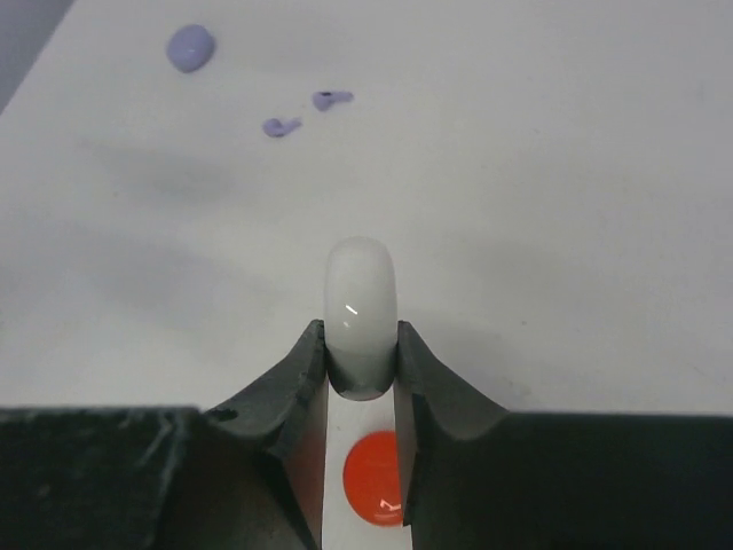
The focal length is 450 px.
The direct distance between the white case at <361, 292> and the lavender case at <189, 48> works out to 0.43 m.
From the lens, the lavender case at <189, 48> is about 0.44 m away.
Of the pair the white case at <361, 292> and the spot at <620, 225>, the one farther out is the spot at <620, 225>.
